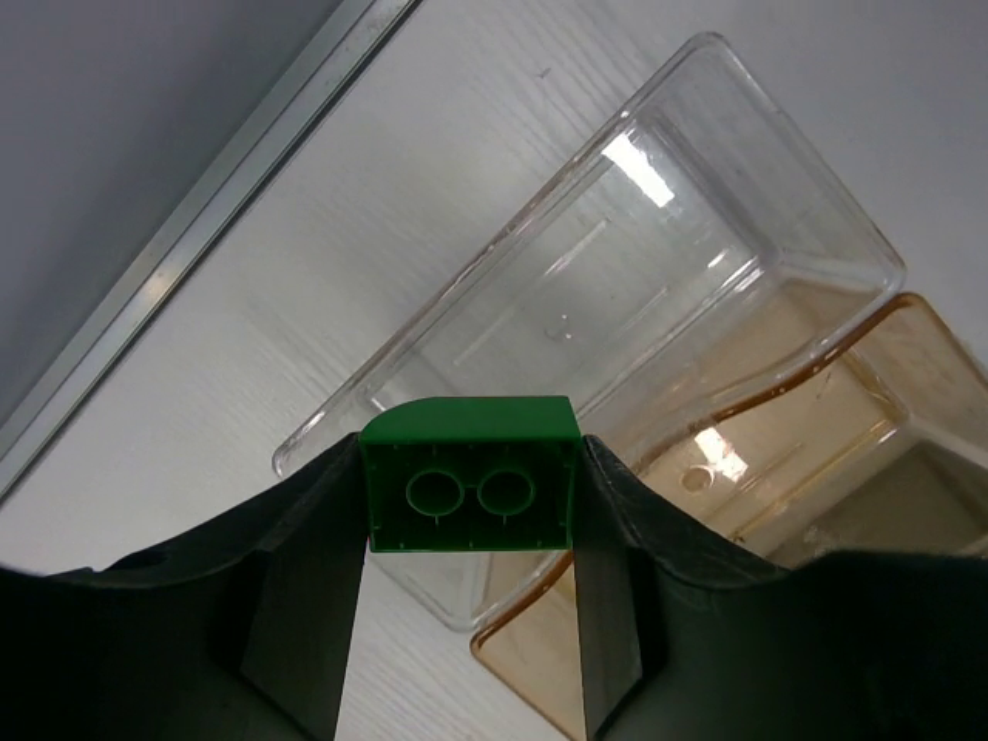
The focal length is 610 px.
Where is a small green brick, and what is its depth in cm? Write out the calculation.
Position in the image: (468, 474)
Edges: (469, 398), (471, 548)
Size in the image = √((471 - 469)² + (548 - 398)²) = 150 px
True size ≈ 3.5 cm
Distance from the camera = focal length × true size / size in the image = 610 × 3.5 / 150 = 14.2 cm
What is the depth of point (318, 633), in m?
0.096
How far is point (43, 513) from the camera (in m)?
0.255
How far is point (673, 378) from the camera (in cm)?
22.1
